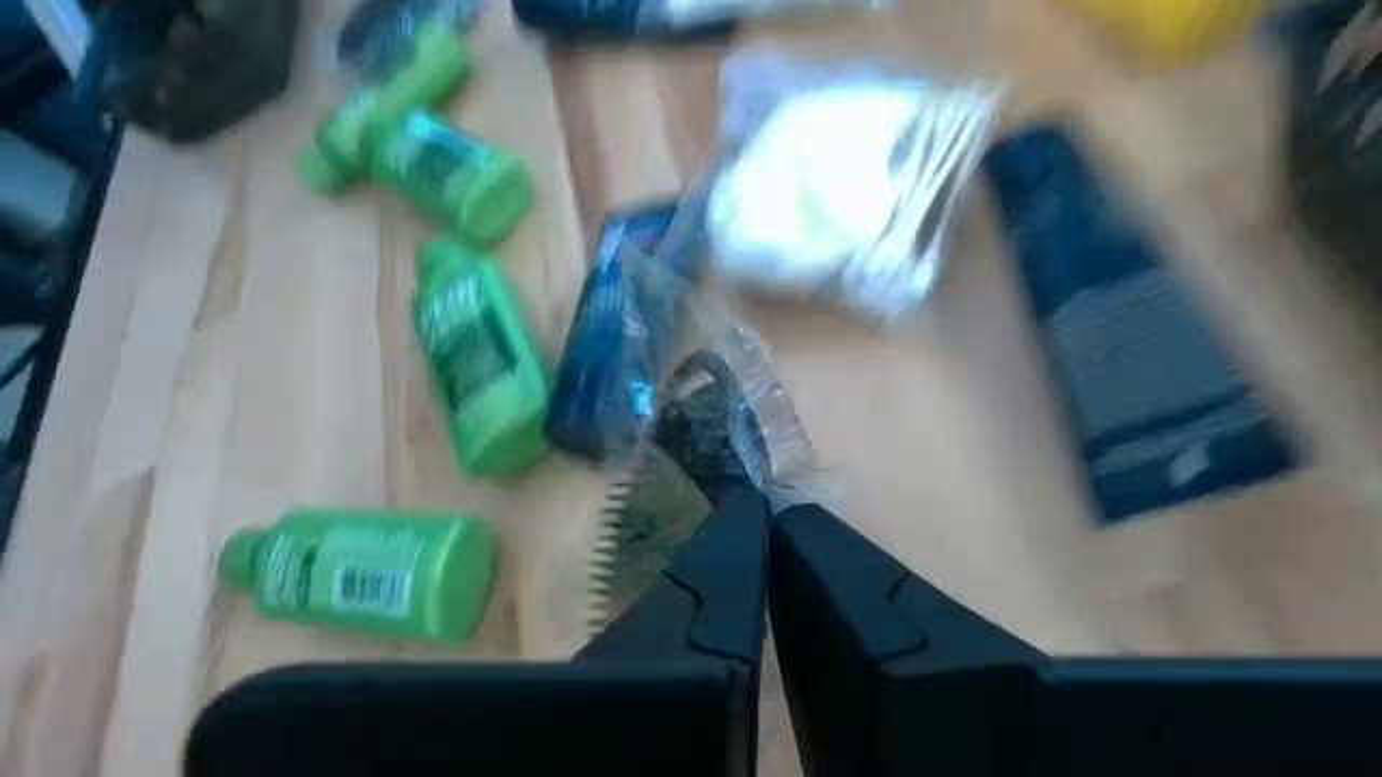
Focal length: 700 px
Do you know how wide the white packet is (cm)? No need to be exact. Spell it out.
Answer:
seven centimetres
Tell me how far into the scene the white packet sits, measured from the camera. Report lengths in cm. No need to be exact. Spell it out.
Answer:
twenty centimetres
